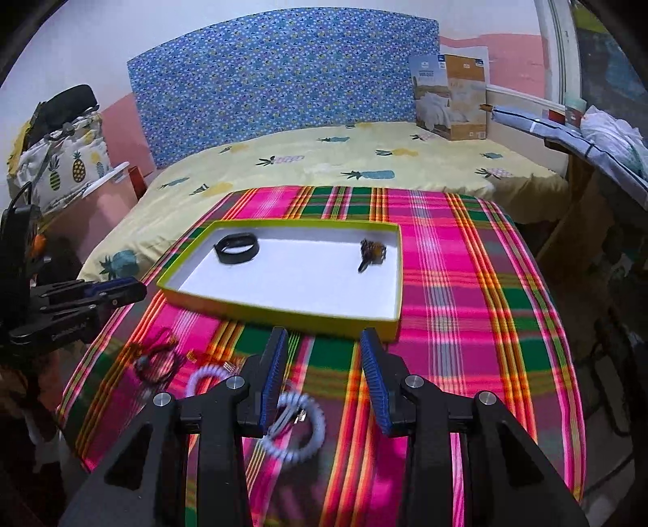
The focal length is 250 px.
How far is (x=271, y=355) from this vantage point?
0.090m

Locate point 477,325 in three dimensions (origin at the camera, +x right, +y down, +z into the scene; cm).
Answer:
(15.6, 5.4, 21.1)

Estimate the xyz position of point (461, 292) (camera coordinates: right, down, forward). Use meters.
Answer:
(0.154, 0.023, 0.245)

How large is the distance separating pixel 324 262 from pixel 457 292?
161 millimetres

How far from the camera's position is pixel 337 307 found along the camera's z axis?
0.823 ft

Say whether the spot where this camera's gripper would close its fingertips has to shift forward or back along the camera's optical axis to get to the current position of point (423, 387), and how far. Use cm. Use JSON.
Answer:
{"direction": "back", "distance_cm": 5.9}

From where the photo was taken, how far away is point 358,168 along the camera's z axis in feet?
2.542

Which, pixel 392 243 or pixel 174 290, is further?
pixel 392 243

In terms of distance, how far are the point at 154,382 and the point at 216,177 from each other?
0.879 metres

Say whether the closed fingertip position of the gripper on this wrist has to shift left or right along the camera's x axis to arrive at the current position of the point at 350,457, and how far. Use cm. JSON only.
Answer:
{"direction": "right", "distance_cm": 1.9}

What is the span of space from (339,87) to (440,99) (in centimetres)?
59.1

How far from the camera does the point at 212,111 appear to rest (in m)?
1.128

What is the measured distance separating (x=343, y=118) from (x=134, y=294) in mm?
1511

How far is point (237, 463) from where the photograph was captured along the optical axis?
0.044 meters

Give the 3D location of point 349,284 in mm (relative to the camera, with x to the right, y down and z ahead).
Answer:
(30, 14, 274)

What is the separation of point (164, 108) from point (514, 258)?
1.710m

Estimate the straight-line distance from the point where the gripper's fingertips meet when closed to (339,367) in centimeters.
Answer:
8.7

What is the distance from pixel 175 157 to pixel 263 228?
54.13 inches

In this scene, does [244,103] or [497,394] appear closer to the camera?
[497,394]

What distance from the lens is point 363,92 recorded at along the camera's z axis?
1.212 metres

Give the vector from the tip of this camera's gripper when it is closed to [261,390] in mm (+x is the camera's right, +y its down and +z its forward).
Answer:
(-21, 2, -57)

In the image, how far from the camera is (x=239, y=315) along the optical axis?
0.240 metres

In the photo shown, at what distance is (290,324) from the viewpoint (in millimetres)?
228

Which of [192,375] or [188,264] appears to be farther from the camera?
[188,264]

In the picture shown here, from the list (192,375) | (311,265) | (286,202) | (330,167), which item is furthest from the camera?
(330,167)

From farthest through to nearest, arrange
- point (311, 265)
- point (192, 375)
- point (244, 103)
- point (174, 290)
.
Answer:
point (244, 103) > point (311, 265) > point (174, 290) > point (192, 375)

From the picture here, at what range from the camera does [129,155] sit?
106.7cm
